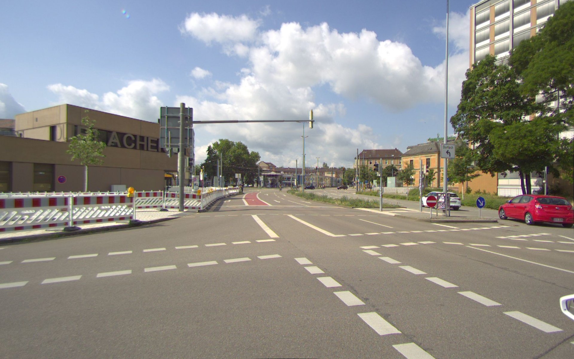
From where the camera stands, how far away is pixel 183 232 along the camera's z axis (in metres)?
9.17

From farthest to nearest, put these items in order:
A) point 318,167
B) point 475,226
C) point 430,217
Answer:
point 318,167 > point 430,217 > point 475,226

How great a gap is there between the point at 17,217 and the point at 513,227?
21.0 meters

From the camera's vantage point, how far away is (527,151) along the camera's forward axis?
27902mm

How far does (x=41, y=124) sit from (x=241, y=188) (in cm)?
3196

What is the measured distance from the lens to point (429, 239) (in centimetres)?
836

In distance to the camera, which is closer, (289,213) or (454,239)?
(454,239)

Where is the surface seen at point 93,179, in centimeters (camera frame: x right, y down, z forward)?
(-1691, -22, 2544)

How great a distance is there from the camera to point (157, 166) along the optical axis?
31.1 m

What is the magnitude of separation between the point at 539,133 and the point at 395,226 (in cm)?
2572

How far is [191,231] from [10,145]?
20152mm

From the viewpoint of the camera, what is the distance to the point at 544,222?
14.2 meters

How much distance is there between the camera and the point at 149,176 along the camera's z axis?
30.2 metres

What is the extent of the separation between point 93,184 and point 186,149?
433 inches

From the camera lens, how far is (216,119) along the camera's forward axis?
17.9m

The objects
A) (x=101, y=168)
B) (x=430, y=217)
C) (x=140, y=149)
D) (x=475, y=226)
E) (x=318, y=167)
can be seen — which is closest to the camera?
(x=475, y=226)

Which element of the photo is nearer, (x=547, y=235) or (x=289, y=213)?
(x=547, y=235)

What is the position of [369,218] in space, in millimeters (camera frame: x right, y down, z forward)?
(3759, 1663, 13755)

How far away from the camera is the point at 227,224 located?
35.8 feet

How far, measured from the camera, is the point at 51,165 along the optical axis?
2290cm

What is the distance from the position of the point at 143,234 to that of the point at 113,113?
22.8 meters

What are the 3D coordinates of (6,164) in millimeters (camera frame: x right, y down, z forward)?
(-19762, -1120, 20553)
